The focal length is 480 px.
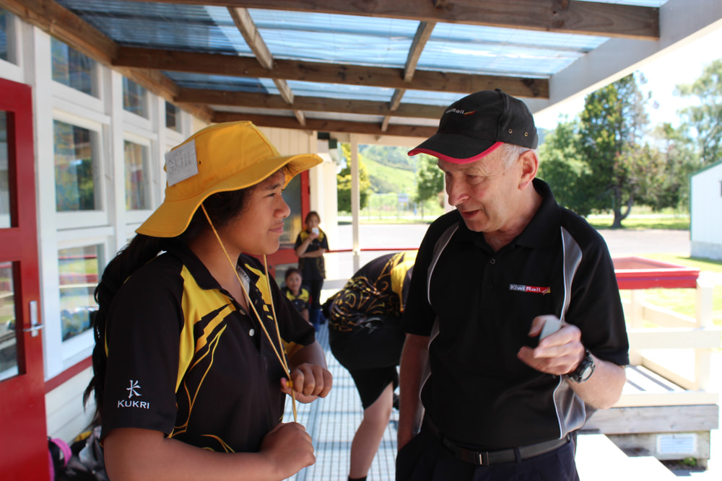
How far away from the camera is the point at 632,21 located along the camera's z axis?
293cm

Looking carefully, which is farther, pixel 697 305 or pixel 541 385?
pixel 697 305

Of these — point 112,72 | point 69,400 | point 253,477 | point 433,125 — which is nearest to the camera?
point 253,477

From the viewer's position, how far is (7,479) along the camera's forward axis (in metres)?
2.38

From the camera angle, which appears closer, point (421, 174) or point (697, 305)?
point (697, 305)

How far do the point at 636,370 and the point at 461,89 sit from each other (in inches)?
136

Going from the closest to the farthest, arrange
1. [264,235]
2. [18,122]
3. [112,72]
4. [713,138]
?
1. [264,235]
2. [18,122]
3. [112,72]
4. [713,138]

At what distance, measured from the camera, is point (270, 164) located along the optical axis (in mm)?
1106

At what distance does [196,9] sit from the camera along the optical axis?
3266mm

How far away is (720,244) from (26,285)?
2547 centimetres

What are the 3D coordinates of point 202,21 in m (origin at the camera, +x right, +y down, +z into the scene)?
(-1.16, -1.60, 3.49)

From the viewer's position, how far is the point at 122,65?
12.4ft

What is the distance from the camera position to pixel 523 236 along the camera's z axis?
4.26 feet

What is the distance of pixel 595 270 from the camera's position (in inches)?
48.0

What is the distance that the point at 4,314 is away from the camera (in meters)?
2.50

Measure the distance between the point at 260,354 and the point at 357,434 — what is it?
168cm

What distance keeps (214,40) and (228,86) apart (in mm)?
1562

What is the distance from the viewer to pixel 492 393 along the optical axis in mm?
1274

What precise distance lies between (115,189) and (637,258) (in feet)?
15.9

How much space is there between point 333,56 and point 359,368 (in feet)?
9.48

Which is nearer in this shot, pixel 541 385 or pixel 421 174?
pixel 541 385

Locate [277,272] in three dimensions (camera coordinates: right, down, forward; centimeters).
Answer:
(-146, 56, 836)

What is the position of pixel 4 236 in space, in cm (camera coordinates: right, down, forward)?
(-181, -2, 243)
